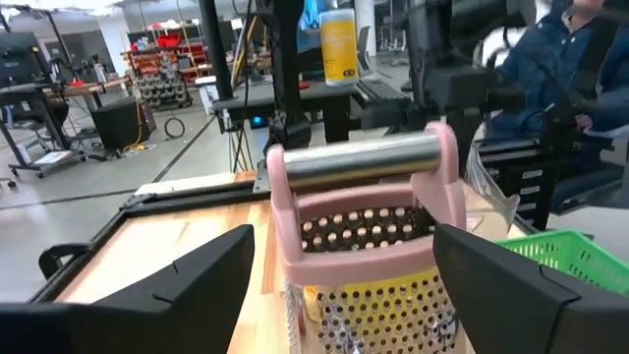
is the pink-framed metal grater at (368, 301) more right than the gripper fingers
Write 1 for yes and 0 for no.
1

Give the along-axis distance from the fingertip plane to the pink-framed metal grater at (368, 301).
Around 2.1 inches to go.

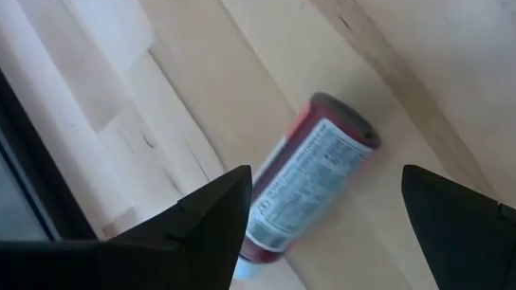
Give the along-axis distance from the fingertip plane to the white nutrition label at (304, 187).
Around 0.3 inches to go.

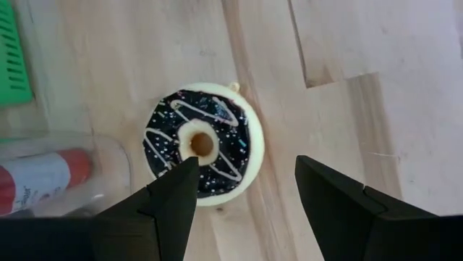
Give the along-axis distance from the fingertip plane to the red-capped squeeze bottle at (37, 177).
Around 1.6 inches to go.

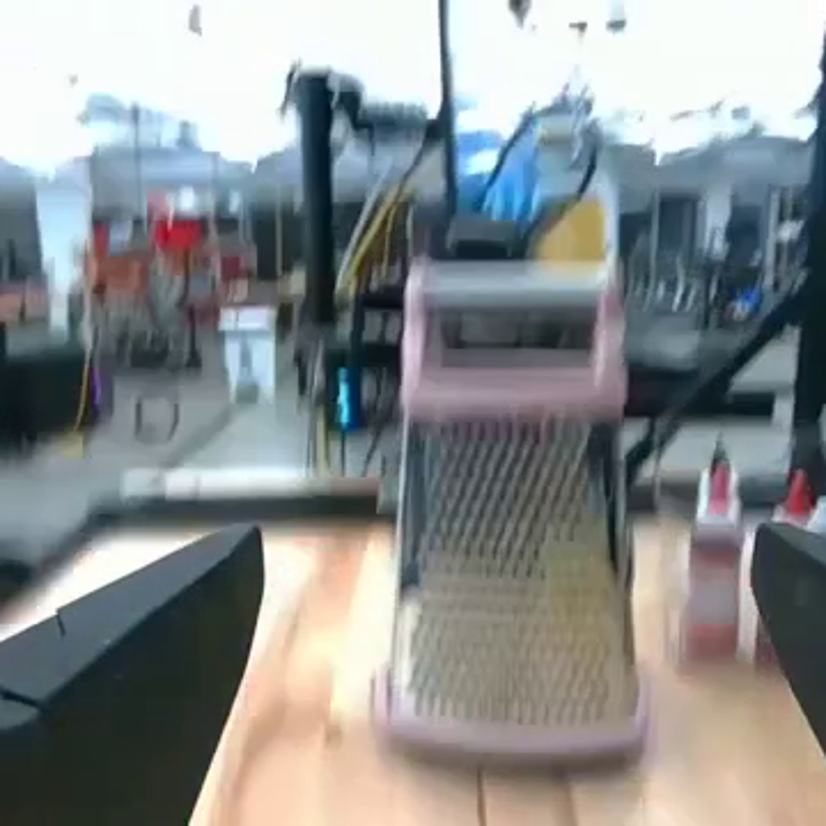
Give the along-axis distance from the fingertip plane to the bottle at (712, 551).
Around 12.8 inches to go.

